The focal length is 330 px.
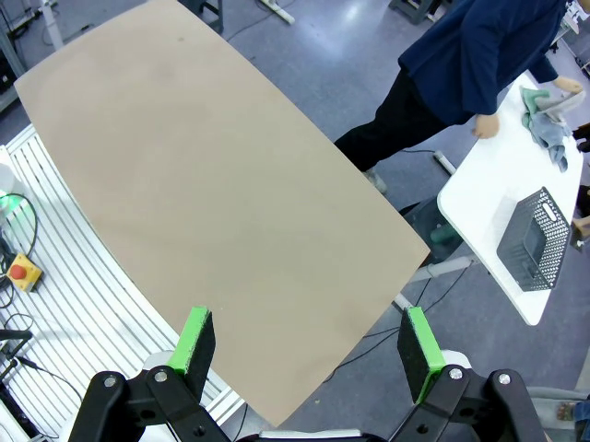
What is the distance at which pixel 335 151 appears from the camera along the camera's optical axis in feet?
2.84

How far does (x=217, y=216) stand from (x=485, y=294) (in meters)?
1.94

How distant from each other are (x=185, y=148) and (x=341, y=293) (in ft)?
1.66

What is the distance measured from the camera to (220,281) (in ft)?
2.30

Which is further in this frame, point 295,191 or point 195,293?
point 295,191

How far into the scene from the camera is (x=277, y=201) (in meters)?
0.79

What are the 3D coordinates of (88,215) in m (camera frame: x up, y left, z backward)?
(0.031, 0.473, -0.658)

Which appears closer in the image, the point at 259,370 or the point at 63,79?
the point at 259,370

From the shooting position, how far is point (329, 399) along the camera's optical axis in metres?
1.54

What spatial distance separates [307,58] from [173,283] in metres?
1.97

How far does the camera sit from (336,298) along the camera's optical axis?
2.472ft

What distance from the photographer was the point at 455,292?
1891 millimetres

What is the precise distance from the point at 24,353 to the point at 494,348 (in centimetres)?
244.4

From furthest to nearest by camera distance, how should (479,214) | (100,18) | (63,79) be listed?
(100,18), (479,214), (63,79)

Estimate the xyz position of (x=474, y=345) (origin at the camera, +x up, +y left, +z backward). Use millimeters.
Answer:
(-747, -1134, -1829)

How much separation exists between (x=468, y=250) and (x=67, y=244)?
204.2cm

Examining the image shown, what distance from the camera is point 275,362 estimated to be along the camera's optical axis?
680mm

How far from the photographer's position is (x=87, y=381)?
2.199ft

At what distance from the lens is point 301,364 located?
2.273 ft

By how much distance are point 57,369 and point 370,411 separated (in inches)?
59.00

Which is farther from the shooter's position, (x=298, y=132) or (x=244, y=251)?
(x=298, y=132)

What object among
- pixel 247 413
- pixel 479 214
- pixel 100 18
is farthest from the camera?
pixel 100 18

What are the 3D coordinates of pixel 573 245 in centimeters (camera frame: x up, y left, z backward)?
(-15.9, -262.3, -236.9)
